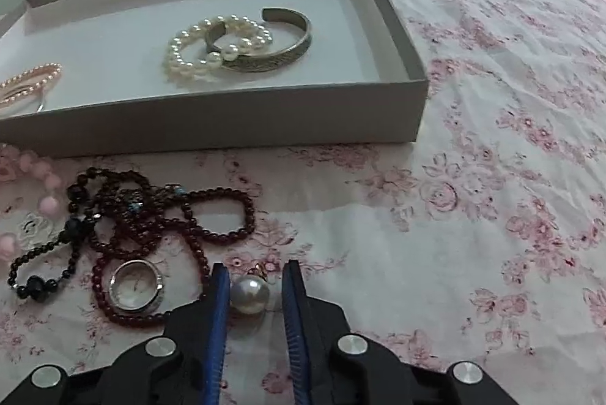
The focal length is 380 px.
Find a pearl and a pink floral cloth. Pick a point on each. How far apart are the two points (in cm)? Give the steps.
Pearl: at (248, 291), depth: about 11.9 cm
Pink floral cloth: at (557, 233), depth: about 12.1 cm
Difference across the image: about 13.1 cm
Depth difference = 12.1 - 11.9 = 0.2 cm
Straight-line distance = sqrt(difference across the image^2 + depth difference^2) = sqrt(13.1^2 + 0.2^2) = 13.1 cm
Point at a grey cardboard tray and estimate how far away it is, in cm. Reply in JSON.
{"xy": [373, 108], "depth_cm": 14.7}
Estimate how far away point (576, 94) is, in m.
0.173
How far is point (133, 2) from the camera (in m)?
0.301
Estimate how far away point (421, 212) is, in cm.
13.9
